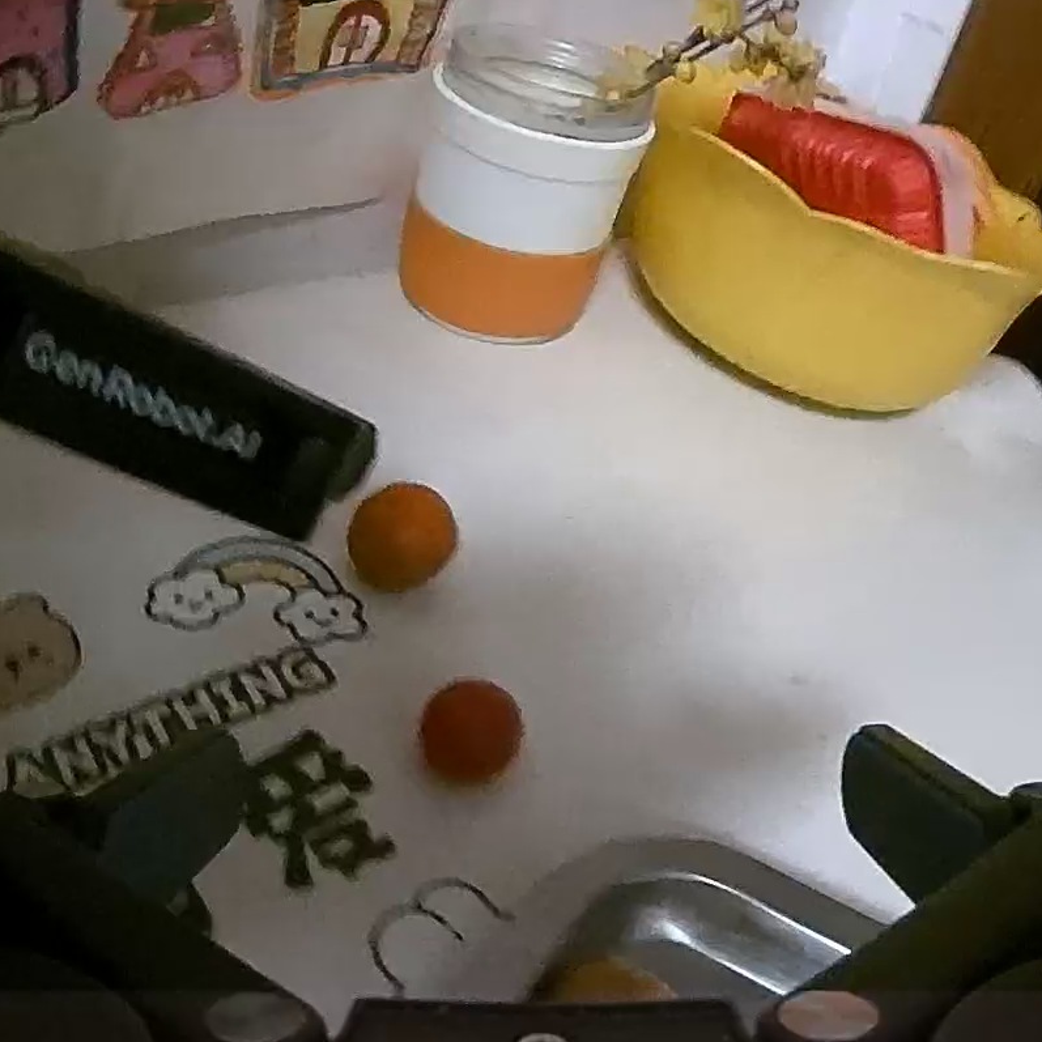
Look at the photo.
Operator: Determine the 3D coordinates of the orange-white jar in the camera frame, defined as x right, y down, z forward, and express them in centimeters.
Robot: -0.5, -11.9, 32.2
